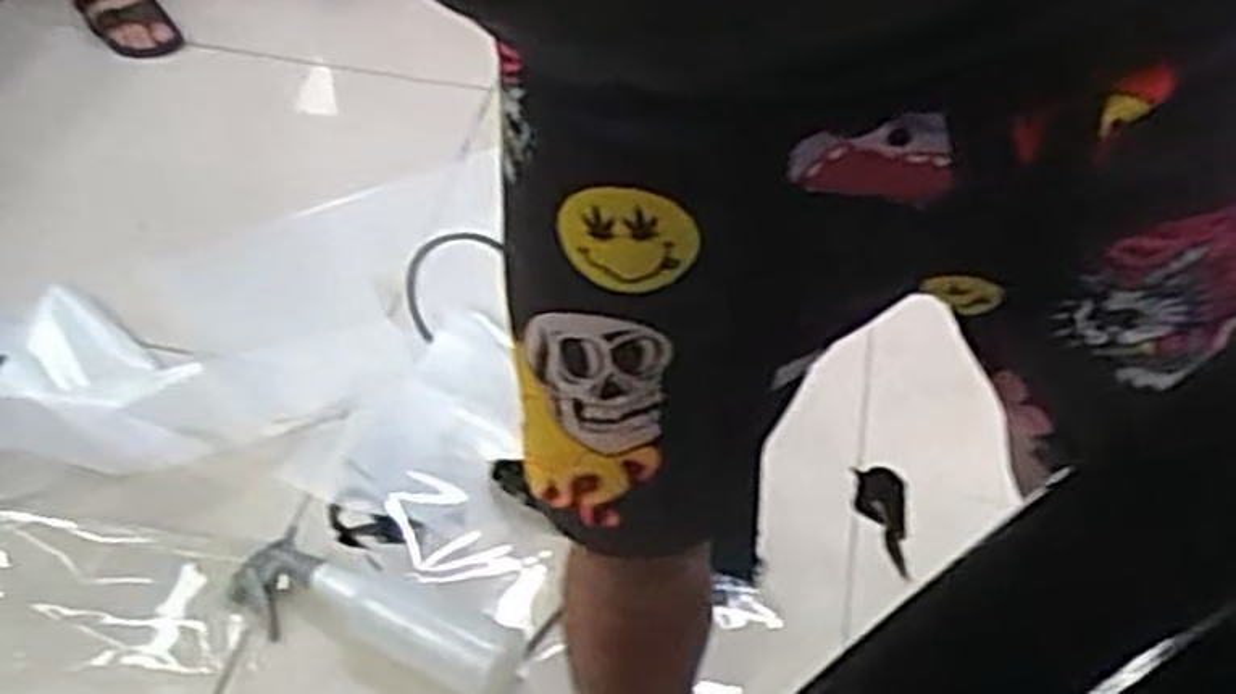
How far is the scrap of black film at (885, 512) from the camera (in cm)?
139.5
